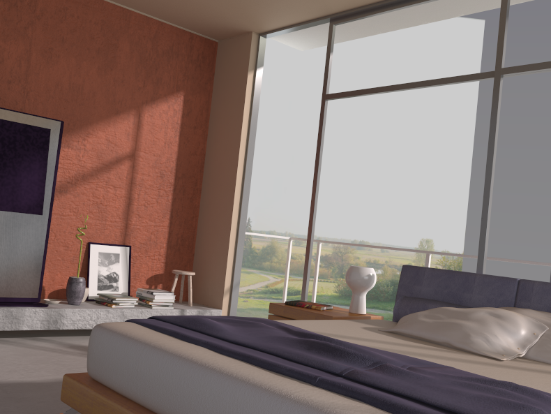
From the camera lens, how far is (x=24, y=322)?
489 cm

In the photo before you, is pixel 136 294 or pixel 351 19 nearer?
pixel 351 19

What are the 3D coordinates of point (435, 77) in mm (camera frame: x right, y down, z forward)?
(6135, -4977, 24015)

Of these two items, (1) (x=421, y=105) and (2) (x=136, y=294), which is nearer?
(2) (x=136, y=294)

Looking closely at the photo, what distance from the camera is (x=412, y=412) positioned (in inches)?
69.6

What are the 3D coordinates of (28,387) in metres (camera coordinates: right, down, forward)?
(-1.47, 1.08, 3.62)

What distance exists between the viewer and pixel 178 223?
6569 mm

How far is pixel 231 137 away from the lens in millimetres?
6489

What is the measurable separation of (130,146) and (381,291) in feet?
60.9

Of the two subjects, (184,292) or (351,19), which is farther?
(184,292)

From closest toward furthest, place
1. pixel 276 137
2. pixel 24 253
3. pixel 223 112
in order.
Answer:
1. pixel 24 253
2. pixel 223 112
3. pixel 276 137

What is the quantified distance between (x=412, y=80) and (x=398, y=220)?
17.7 ft

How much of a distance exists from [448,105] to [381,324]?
842 inches

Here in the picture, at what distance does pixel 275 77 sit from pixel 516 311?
20849 mm

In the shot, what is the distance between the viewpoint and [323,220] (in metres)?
23.5

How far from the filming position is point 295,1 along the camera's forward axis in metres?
5.51

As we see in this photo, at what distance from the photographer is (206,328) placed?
2.78 m

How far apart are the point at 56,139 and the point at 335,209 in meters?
18.8

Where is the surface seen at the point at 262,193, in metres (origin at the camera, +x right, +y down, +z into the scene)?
(-0.49, -0.50, 23.35)

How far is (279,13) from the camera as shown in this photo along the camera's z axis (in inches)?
231

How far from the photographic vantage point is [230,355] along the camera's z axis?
7.71 ft

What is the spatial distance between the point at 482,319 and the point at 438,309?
0.30m

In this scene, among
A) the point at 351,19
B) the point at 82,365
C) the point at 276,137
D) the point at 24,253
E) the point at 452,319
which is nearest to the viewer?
the point at 452,319
